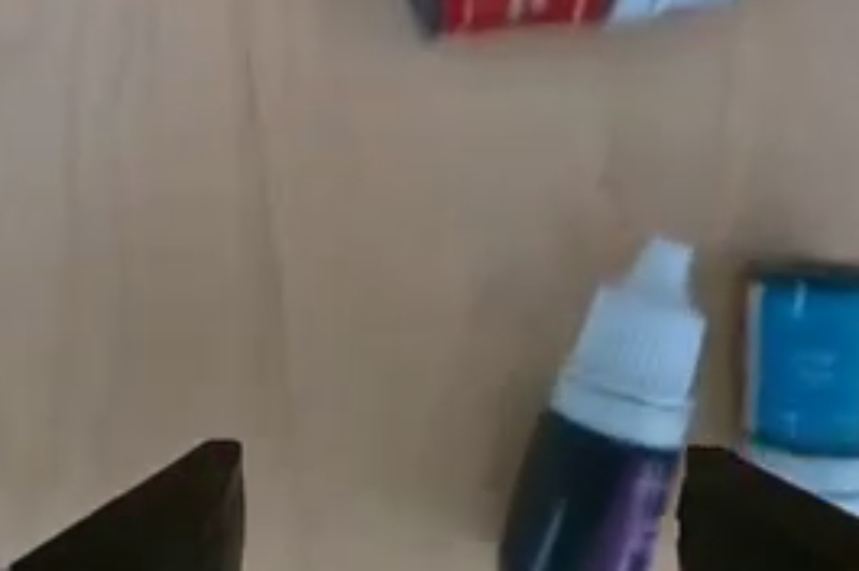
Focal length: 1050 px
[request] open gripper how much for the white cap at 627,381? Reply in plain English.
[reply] Something like 0.015 metres.
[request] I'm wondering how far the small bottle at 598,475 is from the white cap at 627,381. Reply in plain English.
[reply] They're about 0.013 metres apart.
